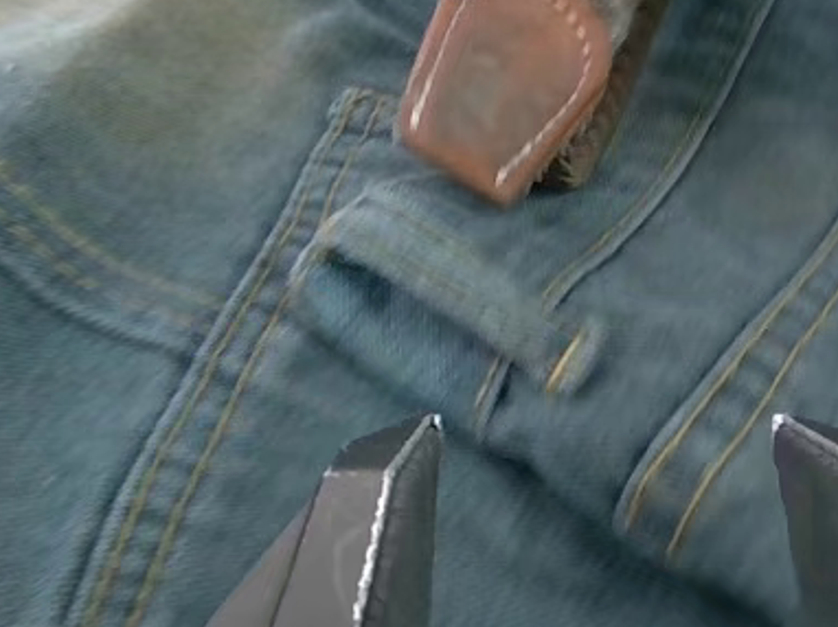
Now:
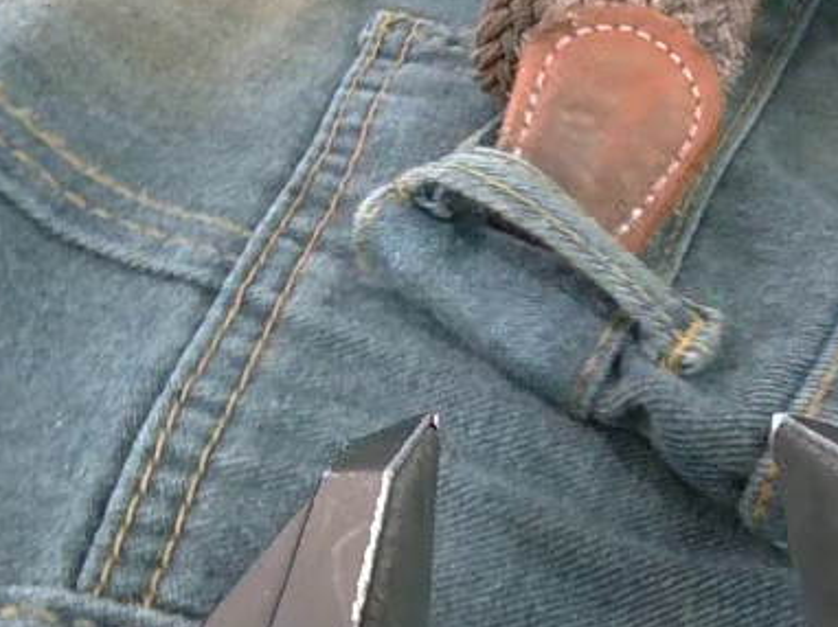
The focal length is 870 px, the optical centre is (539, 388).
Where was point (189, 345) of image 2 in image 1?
[166, 409]
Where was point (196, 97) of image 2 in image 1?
[177, 171]
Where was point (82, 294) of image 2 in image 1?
[70, 360]
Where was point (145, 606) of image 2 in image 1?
out of view
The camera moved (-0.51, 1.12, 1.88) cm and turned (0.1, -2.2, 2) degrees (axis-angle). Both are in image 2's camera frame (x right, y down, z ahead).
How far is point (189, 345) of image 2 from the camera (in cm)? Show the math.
Match in image 1: (166, 409)
Lens distortion: small
Corrected for the turn = (166, 409) rotated by (-0.1, 2.2, -2) degrees = (206, 422)
Parallax in y = 422 - 345 = 77 px
Pixels from centre = 422 - 388 = 34 px
Depth = (focal length × move down - pixels from centre × move ahead) / parallax = (870 × 1.12 - 34 × 1.88) / 77 = (974.4 - 63.92) / 77 = 910.48 / 77 = 11.8 cm
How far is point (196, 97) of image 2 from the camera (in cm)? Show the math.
Match in image 1: (177, 171)
Lens distortion: small
Corrected for the turn = (177, 171) rotated by (-0.1, 2.2, -2) degrees = (209, 188)
Parallax in y = 188 - 97 = 91 px
Pixels from centre = 188 - 388 = -200 px
Depth = (focal length × move down - pixels from centre × move ahead) / parallax = (870 × 1.12 - (-200) × 1.88) / 91 = (974.4 - (-376)) / 91 = 1350.4 / 91 = 14.8 cm
